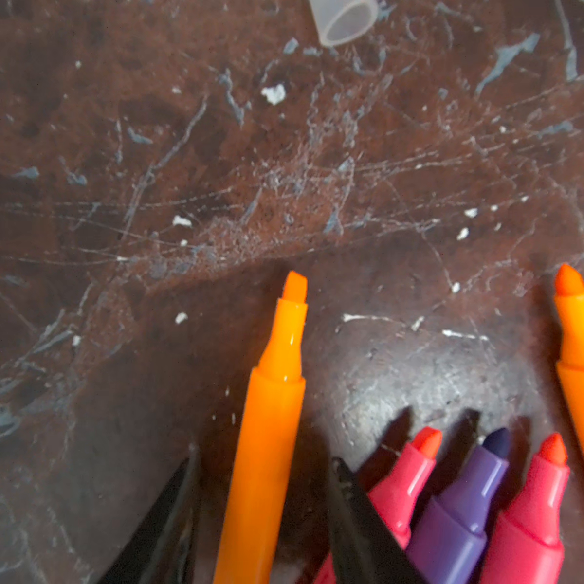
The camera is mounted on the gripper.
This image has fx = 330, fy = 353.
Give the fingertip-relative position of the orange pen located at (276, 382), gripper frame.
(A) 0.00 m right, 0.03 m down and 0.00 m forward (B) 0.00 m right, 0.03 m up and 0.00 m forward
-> (B)
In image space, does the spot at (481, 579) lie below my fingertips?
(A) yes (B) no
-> (A)
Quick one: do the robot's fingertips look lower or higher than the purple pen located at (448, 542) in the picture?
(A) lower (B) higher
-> (B)
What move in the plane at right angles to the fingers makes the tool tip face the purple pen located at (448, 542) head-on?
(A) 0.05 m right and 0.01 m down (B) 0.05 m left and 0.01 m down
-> (A)
